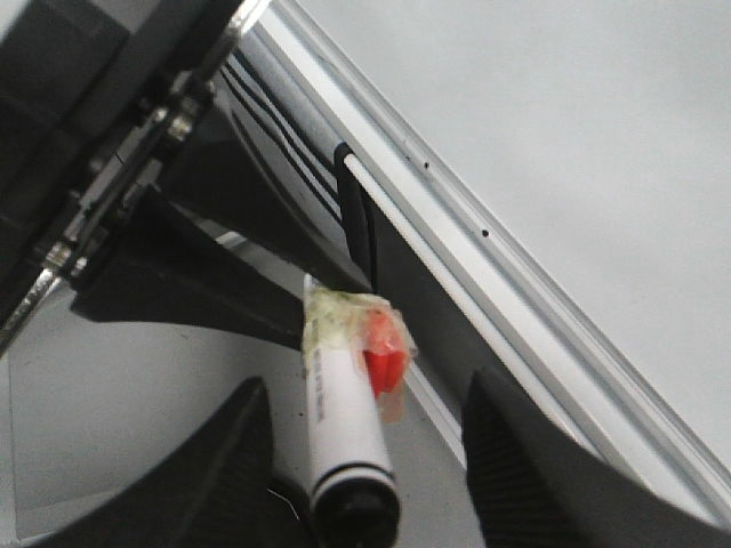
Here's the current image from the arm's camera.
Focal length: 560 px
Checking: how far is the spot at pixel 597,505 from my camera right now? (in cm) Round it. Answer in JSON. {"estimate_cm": 7}
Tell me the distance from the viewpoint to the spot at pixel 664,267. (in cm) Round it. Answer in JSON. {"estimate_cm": 17}
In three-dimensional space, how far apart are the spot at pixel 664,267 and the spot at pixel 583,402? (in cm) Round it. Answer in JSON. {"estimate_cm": 11}
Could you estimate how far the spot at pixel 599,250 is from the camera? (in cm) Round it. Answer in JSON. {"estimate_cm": 20}
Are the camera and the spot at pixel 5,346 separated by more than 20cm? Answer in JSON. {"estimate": false}
